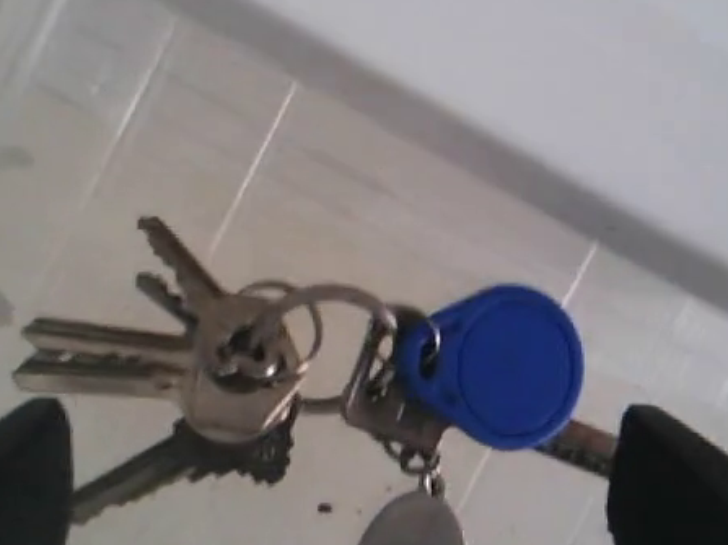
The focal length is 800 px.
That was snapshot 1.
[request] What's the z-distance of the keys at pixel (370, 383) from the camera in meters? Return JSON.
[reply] {"value_m": 0.154}
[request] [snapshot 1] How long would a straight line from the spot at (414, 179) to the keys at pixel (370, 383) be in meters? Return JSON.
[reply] {"value_m": 0.167}
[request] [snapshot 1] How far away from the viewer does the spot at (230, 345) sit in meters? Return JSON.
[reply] {"value_m": 0.149}
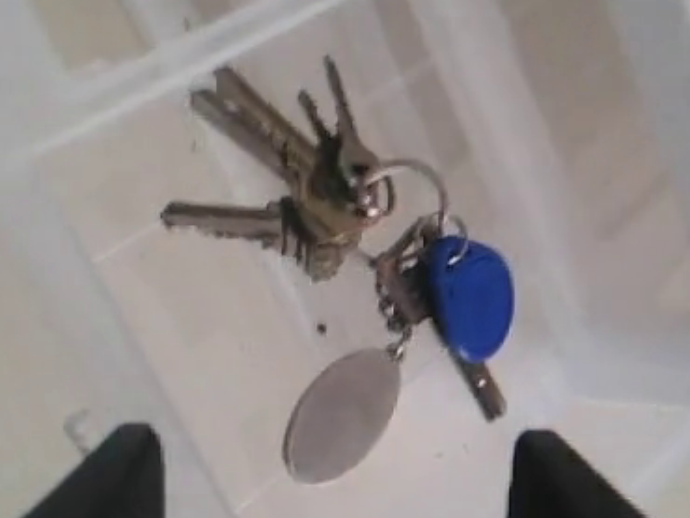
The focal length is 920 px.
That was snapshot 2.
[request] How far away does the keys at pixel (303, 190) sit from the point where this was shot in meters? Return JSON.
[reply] {"value_m": 0.221}
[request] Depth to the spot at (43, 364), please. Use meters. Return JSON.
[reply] {"value_m": 0.334}
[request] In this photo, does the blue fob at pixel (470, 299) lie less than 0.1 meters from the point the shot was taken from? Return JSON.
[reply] {"value": false}
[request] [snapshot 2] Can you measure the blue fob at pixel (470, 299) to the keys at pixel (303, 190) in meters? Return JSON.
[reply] {"value_m": 0.056}
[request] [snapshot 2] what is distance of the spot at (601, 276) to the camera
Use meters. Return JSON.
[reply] {"value_m": 0.262}
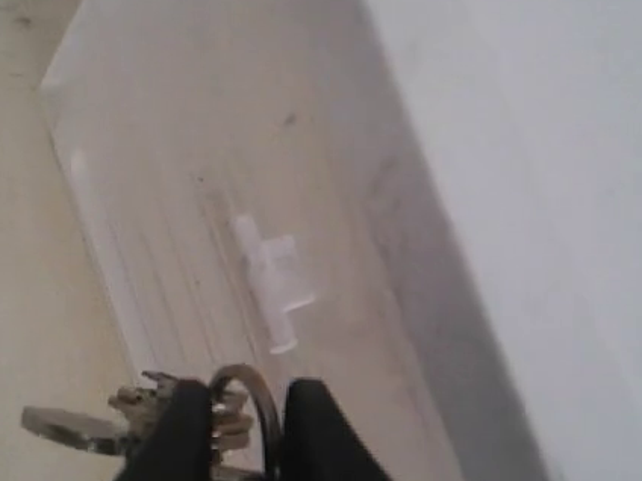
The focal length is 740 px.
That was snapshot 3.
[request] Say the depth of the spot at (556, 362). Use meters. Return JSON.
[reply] {"value_m": 0.106}
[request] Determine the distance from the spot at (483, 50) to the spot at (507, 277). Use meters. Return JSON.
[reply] {"value_m": 0.035}
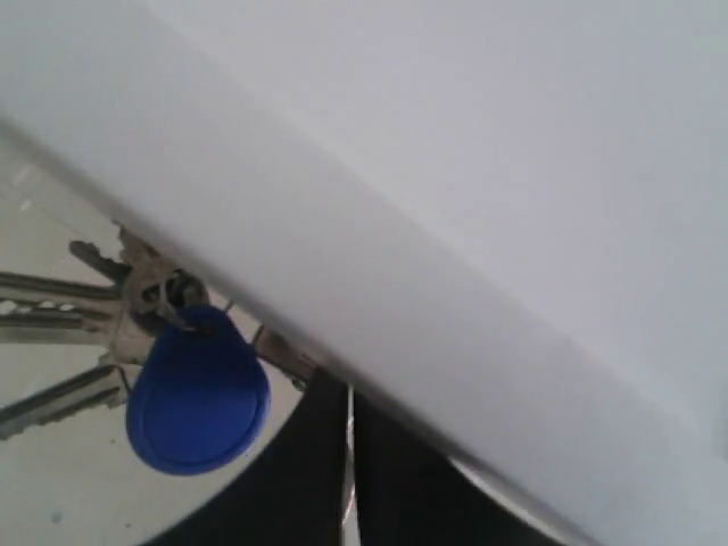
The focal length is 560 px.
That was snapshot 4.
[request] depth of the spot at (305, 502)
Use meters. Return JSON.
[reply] {"value_m": 0.067}
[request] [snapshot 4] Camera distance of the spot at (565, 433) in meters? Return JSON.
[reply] {"value_m": 0.068}
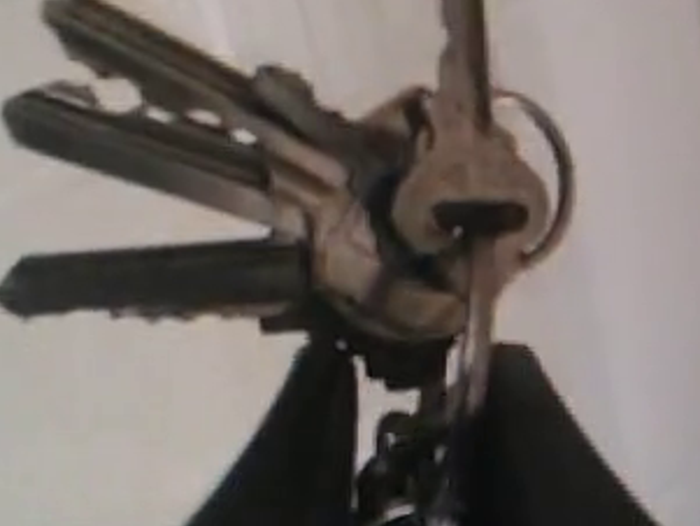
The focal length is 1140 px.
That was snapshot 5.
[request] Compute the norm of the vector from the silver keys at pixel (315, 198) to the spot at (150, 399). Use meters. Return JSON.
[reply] {"value_m": 0.178}
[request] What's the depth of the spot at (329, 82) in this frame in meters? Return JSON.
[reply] {"value_m": 0.274}
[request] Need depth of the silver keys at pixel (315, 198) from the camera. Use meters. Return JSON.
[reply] {"value_m": 0.115}
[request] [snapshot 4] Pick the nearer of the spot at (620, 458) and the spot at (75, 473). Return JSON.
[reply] {"value": "spot at (620, 458)"}
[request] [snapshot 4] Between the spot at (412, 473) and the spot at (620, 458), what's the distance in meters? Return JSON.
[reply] {"value_m": 0.026}
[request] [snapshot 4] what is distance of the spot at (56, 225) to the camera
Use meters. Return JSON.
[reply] {"value_m": 0.270}
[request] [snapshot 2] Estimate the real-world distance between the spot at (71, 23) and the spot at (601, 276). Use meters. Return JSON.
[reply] {"value_m": 0.216}
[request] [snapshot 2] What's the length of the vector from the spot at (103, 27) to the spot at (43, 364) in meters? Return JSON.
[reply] {"value_m": 0.129}
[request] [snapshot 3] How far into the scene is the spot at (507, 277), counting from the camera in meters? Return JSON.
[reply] {"value_m": 0.105}
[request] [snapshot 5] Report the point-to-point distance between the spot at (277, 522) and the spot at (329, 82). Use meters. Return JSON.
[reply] {"value_m": 0.198}
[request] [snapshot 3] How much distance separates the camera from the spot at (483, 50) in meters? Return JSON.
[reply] {"value_m": 0.115}
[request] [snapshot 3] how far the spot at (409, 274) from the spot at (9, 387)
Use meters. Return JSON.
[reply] {"value_m": 0.225}
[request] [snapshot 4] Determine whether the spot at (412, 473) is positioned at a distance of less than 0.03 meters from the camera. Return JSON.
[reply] {"value": false}
